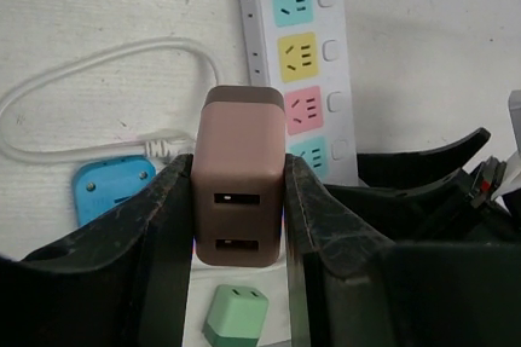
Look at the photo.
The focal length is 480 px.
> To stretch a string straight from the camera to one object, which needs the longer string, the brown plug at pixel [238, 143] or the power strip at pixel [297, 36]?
the power strip
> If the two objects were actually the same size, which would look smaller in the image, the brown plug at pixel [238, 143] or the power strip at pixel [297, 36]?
the power strip
